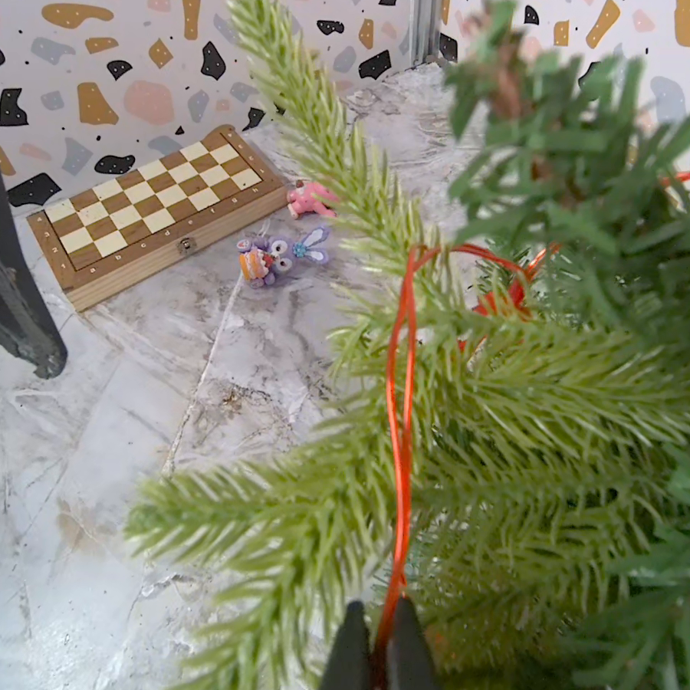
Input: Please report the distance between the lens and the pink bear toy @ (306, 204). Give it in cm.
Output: 57.2cm.
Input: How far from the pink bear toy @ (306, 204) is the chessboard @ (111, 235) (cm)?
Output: 20.1cm.
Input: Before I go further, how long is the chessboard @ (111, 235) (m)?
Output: 0.243m.
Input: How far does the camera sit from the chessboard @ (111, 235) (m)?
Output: 0.524m.
